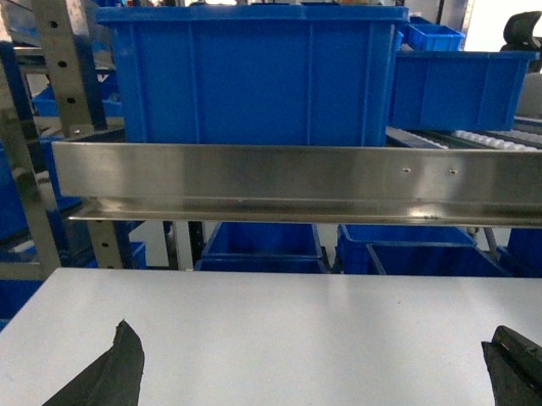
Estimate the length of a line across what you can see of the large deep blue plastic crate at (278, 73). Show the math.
Real size: about 33.0 cm
Opposite edges: (118, 71), (392, 75)
Apparent size = sqrt((392 - 118)^2 + (75 - 71)^2) = 274 px
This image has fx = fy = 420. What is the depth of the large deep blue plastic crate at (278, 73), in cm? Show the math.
Depth = focal length * real size / apparent size = 420 * 33.0 / 274 = 50.6 cm
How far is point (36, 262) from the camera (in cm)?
74.8
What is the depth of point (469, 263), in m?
1.229
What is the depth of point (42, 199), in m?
0.684
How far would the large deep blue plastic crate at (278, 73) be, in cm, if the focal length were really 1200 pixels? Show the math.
Depth = focal length * real size / apparent size = 1200 * 33.0 / 274 = 144.5 cm
